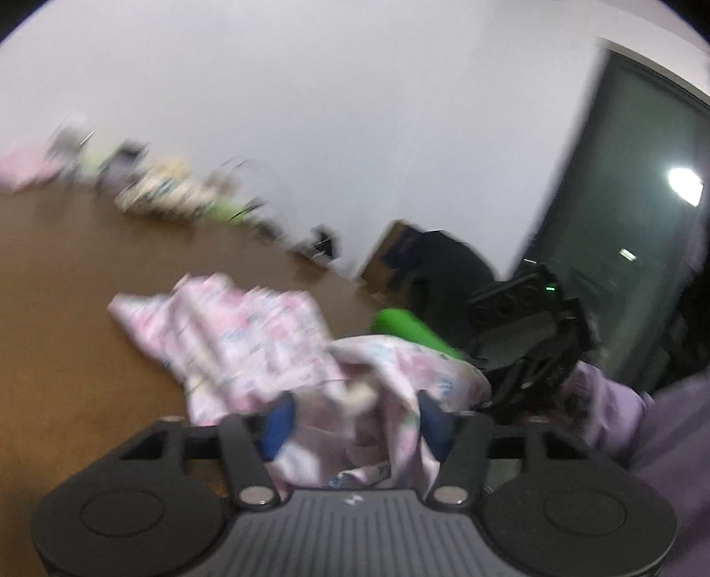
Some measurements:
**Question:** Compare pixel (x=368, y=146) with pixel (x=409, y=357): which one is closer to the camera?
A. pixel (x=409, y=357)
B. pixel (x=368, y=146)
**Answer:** A

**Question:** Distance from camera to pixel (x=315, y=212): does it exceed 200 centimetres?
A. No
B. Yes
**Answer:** A

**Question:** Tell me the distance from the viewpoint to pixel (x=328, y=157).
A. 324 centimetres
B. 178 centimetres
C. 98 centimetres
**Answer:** C

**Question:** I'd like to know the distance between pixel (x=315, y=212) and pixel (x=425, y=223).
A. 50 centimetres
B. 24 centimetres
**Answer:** A

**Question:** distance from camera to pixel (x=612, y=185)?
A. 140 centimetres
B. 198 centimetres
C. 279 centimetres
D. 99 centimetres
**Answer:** D

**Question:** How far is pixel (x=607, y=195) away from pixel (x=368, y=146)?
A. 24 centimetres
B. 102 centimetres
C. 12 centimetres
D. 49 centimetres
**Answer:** B

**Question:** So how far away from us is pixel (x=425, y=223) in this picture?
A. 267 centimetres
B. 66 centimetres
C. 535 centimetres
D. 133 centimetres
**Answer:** D

